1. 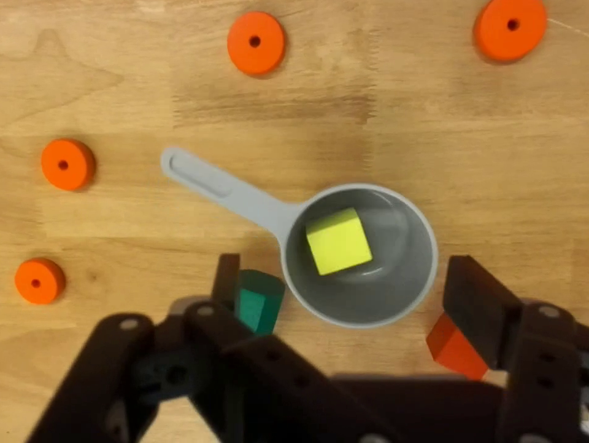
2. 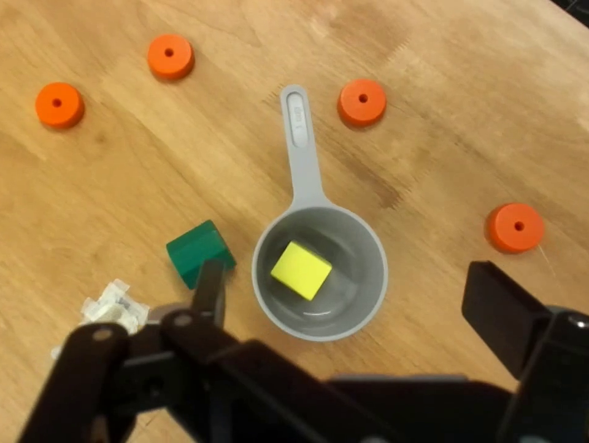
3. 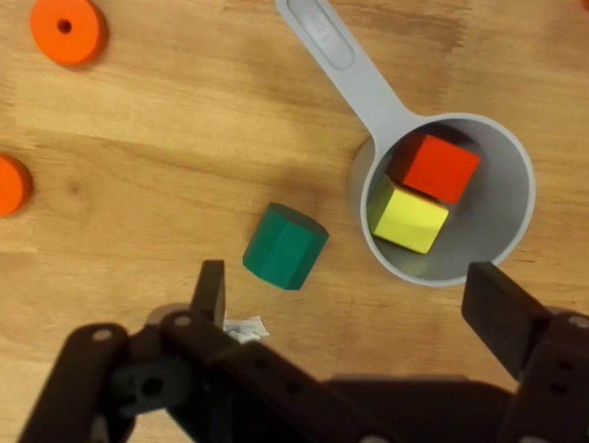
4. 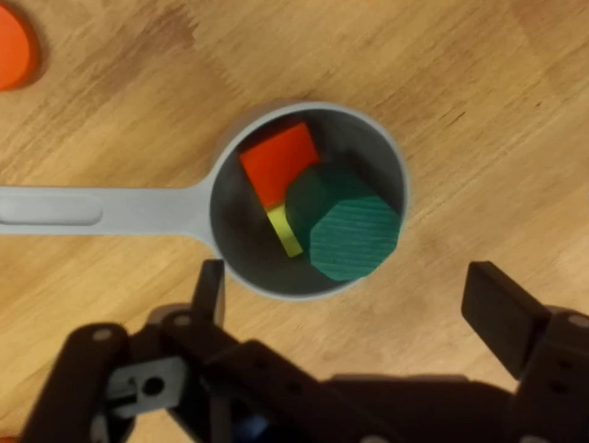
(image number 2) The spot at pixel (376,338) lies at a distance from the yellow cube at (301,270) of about 8 cm.
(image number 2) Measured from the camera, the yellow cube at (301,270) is 31 cm away.
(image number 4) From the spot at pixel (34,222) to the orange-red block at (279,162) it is 10 cm.
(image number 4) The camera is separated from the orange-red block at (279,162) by 20 cm.
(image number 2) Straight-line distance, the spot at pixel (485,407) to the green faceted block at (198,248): 24 cm.
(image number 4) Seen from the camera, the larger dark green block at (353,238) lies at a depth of 17 cm.
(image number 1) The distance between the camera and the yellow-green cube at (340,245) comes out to 28 cm.
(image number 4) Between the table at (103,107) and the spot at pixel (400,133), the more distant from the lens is the spot at pixel (400,133).
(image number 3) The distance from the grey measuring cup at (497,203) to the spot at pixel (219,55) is 17 cm.
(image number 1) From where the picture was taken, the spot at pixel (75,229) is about 33 cm away.
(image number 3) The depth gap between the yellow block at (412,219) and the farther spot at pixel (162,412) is 5 cm.
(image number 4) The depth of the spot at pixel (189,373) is 10 cm.
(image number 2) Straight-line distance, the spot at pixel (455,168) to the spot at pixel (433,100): 6 cm.
